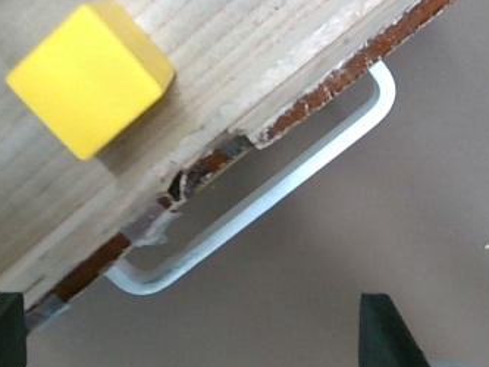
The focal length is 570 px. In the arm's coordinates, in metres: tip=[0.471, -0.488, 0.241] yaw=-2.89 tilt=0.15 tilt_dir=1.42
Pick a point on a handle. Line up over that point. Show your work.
Handle: pixel (270, 191)
Spot straight below the gripper: (237, 106)
Offset right in the image ≈ 0.023 m
Offset up in the image ≈ -0.007 m
Image right, in the arm's axes = (cos(yaw), sin(yaw)) = (cos(-2.89), sin(-2.89)) = (-0.969, -0.249)
Image up, in the arm's axes = (-sin(yaw), cos(yaw)) = (0.249, -0.969)
Move = offset right · image right + offset up · image up = 0.023 · (-0.969, -0.249) + (-0.007) · (0.249, -0.969) = (-0.024, 0.001) m
Goal = tip + move = (0.471, -0.488) + (-0.024, 0.001) = (0.447, -0.487) m
Length of the move = √((-0.024)² + 0.001²) = 0.024 m
Already lined up (within 0.02 m)? 0.024 ≥ 0.02, so no
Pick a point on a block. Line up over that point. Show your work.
Block: pixel (90, 80)
Spot straight below the gripper: (237, 106)
Offset right in the image ≈ -0.052 m
Offset up in the image ≈ 0.052 m
Image right, in the arm's axes = (cos(yaw), sin(yaw)) = (cos(-2.89), sin(-2.89)) = (-0.969, -0.249)
Image up, in the arm's axes = (-sin(yaw), cos(yaw)) = (0.249, -0.969)
Move = offset right · image right + offset up · image up = -0.052 · (-0.969, -0.249) + 0.052 · (0.249, -0.969) = (0.063, -0.037) m
Goal = tip + move = (0.471, -0.488) + (0.063, -0.037) = (0.534, -0.525) m
Length of the move = √(0.063² + (-0.037)²) = 0.073 m
Already lined up (within 0.02 m)? 0.073 ≥ 0.02, so no
